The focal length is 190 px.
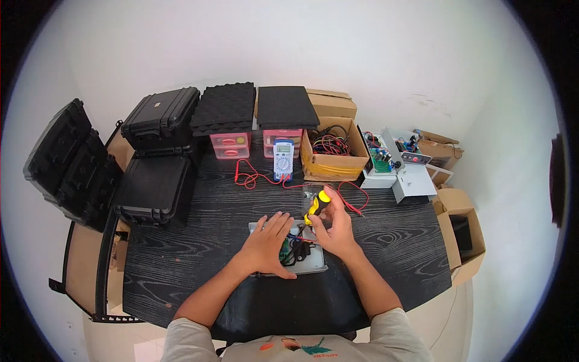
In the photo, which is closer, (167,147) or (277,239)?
(277,239)

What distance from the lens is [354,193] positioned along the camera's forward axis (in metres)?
0.621

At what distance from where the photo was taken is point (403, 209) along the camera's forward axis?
0.599m

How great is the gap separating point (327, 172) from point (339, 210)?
285 millimetres

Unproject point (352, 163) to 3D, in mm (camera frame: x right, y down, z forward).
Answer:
(225, -54, 558)

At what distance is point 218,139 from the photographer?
24.44 inches

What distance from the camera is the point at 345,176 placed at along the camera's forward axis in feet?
2.015

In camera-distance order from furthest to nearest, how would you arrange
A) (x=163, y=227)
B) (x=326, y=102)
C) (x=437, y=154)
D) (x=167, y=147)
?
(x=437, y=154) → (x=326, y=102) → (x=167, y=147) → (x=163, y=227)

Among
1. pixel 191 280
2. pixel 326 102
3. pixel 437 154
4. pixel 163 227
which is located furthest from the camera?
pixel 437 154

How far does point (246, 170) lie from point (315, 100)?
552 mm

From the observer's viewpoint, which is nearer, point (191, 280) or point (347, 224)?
point (347, 224)

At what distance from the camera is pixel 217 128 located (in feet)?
1.731

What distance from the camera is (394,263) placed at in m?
0.482

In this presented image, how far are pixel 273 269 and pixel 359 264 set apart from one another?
193 mm

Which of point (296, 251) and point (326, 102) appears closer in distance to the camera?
point (296, 251)

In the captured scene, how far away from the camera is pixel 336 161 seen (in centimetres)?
55.5

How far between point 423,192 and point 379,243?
290 millimetres

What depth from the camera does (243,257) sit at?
37.8cm

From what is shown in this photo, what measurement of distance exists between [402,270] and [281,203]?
18.93 inches

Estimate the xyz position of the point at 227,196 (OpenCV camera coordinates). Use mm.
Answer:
(-180, 54, 594)

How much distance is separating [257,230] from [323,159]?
0.945 feet

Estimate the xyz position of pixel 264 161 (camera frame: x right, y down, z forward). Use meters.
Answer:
(-0.066, -0.073, 0.705)

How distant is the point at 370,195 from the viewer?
0.625 m
